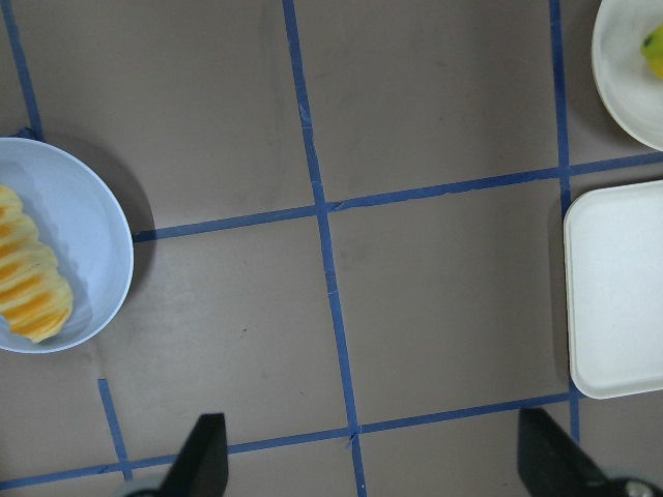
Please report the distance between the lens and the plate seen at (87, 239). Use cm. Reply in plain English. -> Roughly 46.0 centimeters from the viewpoint.
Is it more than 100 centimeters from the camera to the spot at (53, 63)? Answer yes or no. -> No
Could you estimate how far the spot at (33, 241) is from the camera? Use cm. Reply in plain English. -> I'd estimate 44.3 centimeters.
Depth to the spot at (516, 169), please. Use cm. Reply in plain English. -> Estimated at 46.2 centimeters.
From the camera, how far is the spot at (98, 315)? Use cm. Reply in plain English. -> It's roughly 46.3 centimeters from the lens.
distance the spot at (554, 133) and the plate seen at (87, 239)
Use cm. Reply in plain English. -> I get 45.6 centimeters.
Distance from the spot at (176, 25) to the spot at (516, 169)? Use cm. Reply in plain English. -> Looks like 33.9 centimeters.
